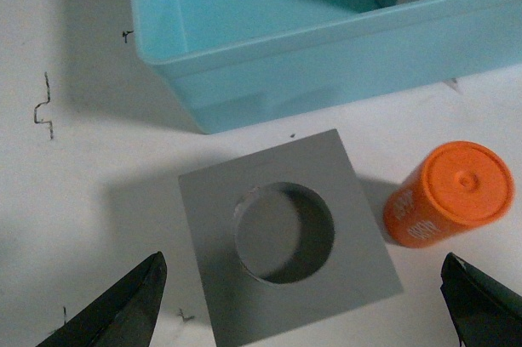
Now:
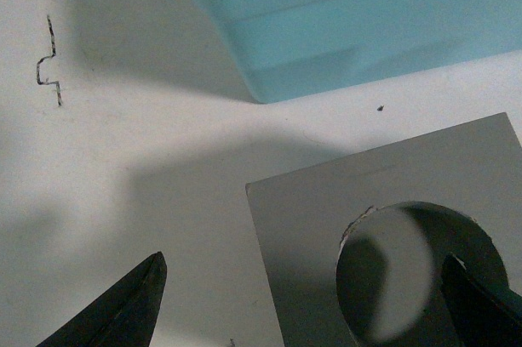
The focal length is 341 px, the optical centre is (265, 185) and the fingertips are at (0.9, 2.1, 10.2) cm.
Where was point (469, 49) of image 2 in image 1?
[349, 93]
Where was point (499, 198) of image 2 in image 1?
[330, 178]
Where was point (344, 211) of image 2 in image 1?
[237, 190]
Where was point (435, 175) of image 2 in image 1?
[293, 166]
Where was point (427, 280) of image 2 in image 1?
[297, 234]
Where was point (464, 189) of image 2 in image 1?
[310, 173]
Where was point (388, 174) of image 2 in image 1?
[265, 167]
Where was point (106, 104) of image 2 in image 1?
[87, 137]
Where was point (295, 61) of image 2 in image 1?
[223, 103]
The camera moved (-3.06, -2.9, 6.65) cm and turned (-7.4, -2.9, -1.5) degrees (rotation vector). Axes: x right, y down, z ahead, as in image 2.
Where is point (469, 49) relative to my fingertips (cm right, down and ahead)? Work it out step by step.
In image 1: (349, 93)
Lens distortion: small
Corrected for the turn = (349, 93) rotated by (7.4, 2.9, 1.5) degrees = (375, 45)
Shift in x = 375 - 469 = -94 px
Pixels from centre = 375 - 265 = 110 px
Depth = (focal length · move right - pixels from centre · move ahead) / shift = (341 · (-3.06) - 110 · 6.65) / (-94) = (-1043.46 - 731.5) / (-94) = -1774.96 / (-94) = 18.9 cm
Right of the camera ≈ 11.5 cm
Down from the camera ≈ -7.6 cm
From the fingertips = (right, down, depth) - fingertips = (11.5, -7.6, 18.9) - (0.9, 2.1, 10.2) = (10.6, -9.7, 8.7) cm
Between the fingers? no
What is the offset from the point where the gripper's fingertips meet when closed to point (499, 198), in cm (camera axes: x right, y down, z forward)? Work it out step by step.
In image 1: (330, 178)
Lens distortion: small
Corrected for the turn = (330, 178) rotated by (7.4, 2.9, 1.5) degrees = (350, 135)
Shift in x = 350 - 499 = -149 px
Pixels from centre = 350 - 265 = 85 px
Depth = (focal length · move right - pixels from centre · move ahead) / shift = (341 · (-3.06) - 85 · 6.65) / (-149) = (-1043.46 - 565.25) / (-149) = -1608.71 / (-149) = 10.8 cm
Right of the camera = (x - centre x) · depth / focal length = (499 - 265) · 10.8 / 341 = 7.4 cm
Down from the camera = (y - centre y) · depth / focal length = (198 - 185) · 10.8 / 341 = 0.4 cm
From the fingertips = (right, down, depth) - fingertips = (7.4, 0.4, 10.8) - (0.9, 2.1, 10.2) = (6.5, -1.7, 0.6) cm
Between the fingers? no
